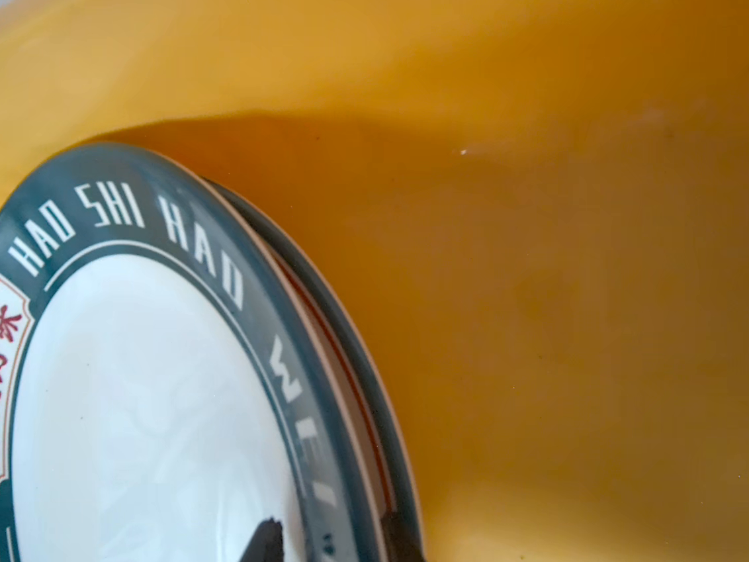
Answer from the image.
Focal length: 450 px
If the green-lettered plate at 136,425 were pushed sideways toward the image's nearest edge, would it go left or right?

left

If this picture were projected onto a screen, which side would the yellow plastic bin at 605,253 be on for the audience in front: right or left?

right

